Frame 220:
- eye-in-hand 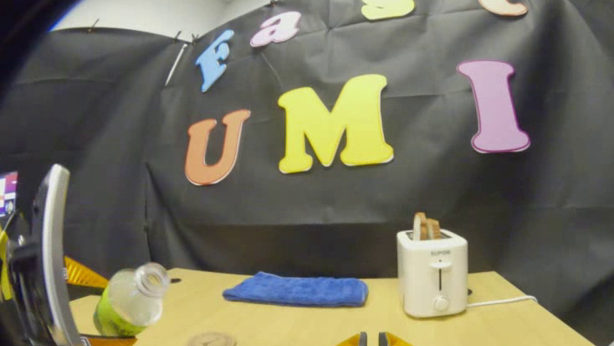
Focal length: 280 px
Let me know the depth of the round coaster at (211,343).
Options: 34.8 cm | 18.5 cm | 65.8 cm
34.8 cm
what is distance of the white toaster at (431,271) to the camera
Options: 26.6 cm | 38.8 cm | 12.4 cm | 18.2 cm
38.8 cm
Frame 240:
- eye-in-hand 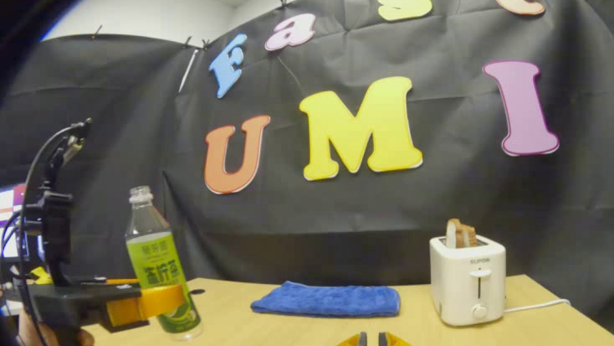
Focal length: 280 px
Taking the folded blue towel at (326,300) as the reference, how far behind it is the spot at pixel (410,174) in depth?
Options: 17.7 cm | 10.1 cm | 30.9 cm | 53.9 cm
10.1 cm
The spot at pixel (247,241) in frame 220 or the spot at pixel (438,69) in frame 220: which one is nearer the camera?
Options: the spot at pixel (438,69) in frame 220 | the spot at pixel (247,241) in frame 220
the spot at pixel (438,69) in frame 220
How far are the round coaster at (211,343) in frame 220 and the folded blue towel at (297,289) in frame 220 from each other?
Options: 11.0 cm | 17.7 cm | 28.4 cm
28.4 cm
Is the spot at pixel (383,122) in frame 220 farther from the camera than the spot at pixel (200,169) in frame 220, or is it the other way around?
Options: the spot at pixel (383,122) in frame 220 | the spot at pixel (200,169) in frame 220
the spot at pixel (200,169) in frame 220
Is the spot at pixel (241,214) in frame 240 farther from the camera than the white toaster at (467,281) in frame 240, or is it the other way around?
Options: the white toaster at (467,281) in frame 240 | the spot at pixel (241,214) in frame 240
the spot at pixel (241,214) in frame 240
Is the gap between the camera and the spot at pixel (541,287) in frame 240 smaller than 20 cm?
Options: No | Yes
No
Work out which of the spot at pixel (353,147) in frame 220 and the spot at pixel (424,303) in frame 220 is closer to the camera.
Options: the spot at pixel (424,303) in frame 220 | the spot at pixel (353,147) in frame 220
the spot at pixel (424,303) in frame 220
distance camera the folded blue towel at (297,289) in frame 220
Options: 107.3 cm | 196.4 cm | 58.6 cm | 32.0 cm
58.6 cm
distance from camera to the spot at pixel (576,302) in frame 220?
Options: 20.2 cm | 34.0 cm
34.0 cm
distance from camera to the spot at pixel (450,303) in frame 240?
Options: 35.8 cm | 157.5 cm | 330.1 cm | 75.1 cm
35.8 cm
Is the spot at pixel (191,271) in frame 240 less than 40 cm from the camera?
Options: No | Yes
No
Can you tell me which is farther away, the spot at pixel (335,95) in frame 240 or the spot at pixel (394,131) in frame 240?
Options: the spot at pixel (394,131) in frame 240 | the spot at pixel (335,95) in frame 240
the spot at pixel (335,95) in frame 240
